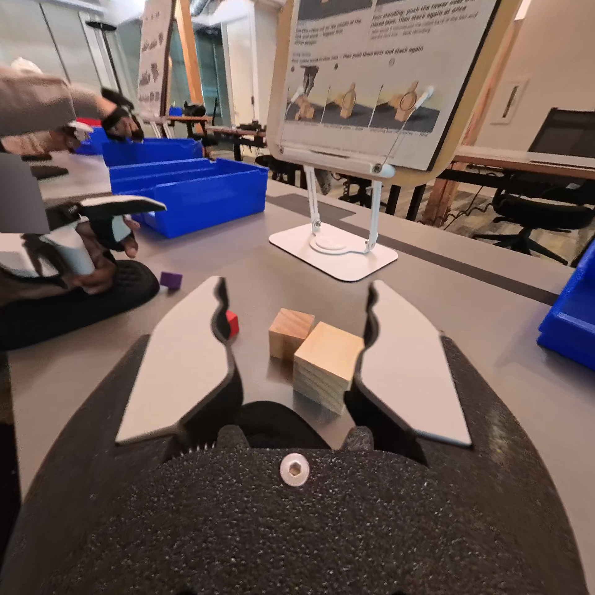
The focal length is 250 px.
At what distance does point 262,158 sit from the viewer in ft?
9.375

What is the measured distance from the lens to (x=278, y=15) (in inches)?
184.78

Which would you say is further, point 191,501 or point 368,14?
point 368,14

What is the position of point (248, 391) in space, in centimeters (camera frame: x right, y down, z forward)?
(-4.7, 9.0, 23.8)

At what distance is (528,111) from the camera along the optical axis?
14.163 ft

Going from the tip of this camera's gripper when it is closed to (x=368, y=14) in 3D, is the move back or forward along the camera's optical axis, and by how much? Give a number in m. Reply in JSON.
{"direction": "forward", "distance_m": 0.169}

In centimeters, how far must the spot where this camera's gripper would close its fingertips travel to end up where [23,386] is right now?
28.6

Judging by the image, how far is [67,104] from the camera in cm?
55.6

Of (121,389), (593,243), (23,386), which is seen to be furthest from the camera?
(593,243)

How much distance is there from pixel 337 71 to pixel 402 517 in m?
0.475

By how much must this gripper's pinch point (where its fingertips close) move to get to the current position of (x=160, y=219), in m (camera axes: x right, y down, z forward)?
(-0.257, -0.136, 0.324)

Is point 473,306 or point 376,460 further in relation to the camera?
point 473,306

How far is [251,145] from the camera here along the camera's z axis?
261.9cm

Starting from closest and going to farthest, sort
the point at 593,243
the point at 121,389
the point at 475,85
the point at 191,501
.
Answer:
the point at 191,501 < the point at 121,389 < the point at 475,85 < the point at 593,243

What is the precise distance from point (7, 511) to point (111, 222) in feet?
0.858

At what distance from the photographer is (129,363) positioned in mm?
77

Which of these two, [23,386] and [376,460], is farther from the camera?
[23,386]

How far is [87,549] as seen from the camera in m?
0.040

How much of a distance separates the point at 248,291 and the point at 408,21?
37.6cm

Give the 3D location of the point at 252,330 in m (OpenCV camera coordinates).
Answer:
(-0.054, 0.041, 0.304)

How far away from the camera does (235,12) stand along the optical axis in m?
4.641

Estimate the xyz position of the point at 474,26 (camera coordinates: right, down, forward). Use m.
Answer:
(0.177, -0.271, 0.249)

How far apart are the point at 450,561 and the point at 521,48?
22.757 ft

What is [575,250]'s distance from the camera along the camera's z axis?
2.222m

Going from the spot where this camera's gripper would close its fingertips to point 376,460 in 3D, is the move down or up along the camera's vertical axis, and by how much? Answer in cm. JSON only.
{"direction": "down", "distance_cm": 4.3}

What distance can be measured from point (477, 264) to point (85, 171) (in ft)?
4.149

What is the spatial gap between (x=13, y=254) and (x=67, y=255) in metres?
0.090
